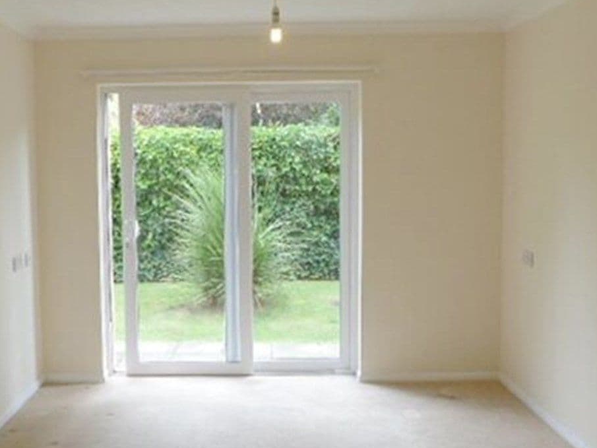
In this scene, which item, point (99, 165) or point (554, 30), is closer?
point (554, 30)

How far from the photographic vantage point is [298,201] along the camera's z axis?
5.30 m

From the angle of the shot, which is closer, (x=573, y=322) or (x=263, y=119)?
(x=573, y=322)

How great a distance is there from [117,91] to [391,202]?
1.95m

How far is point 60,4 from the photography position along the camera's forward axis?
4.12 m

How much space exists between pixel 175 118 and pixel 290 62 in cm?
85

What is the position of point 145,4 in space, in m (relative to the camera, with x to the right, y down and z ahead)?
(-0.83, -1.20, 4.19)

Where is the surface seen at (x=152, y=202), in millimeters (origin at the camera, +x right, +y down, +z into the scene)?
(-994, -144, 5209)

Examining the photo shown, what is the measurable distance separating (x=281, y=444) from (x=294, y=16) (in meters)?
2.47

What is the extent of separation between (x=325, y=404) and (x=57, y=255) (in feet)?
6.60

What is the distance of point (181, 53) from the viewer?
5.00 metres

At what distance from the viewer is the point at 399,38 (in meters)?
5.06

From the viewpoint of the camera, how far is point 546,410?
4.42 metres

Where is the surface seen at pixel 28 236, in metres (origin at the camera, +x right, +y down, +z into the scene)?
(-1.71, 0.08, 4.81)

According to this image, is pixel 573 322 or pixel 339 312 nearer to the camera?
pixel 573 322

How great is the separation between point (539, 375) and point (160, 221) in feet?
8.42

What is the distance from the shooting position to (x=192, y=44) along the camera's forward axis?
16.4 ft

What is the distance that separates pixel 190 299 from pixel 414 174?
1.72 meters

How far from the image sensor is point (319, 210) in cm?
532

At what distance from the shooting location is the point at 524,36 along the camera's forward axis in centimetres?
475

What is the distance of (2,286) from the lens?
4264 millimetres
